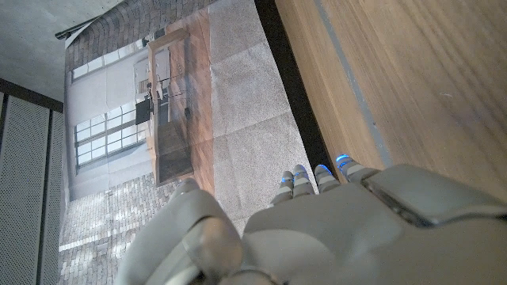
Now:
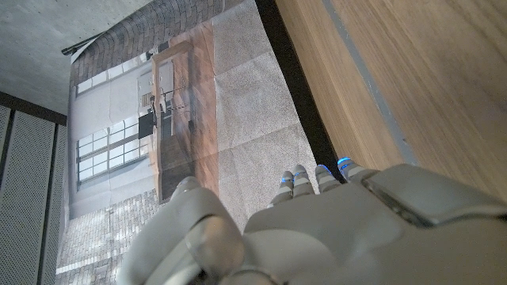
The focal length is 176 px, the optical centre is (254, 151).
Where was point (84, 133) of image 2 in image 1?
[81, 118]
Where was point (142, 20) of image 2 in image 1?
[137, 6]
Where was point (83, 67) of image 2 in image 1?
[78, 52]
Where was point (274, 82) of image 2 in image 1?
[268, 72]
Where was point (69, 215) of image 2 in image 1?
[69, 197]
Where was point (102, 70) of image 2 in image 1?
[98, 55]
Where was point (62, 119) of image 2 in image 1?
[56, 104]
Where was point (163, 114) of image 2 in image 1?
[160, 101]
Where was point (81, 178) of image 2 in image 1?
[80, 162]
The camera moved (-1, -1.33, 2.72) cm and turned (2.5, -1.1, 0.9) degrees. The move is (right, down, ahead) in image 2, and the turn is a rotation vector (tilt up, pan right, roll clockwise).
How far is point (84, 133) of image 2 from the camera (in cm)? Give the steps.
Same point in image 1: (81, 118)
Lens distortion: small
Corrected for the turn = (81, 118) rotated by (-2.5, 1.1, -0.9) degrees = (88, 129)
Shift in x = 88 − 84 = 4 px, too small to triangulate
Depth ≈ 63.5 cm
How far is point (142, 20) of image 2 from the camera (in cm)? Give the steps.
Same point in image 1: (137, 6)
Lens distortion: small, but non-square pixels can throw off triangulation
Depth ≈ 72.7 cm
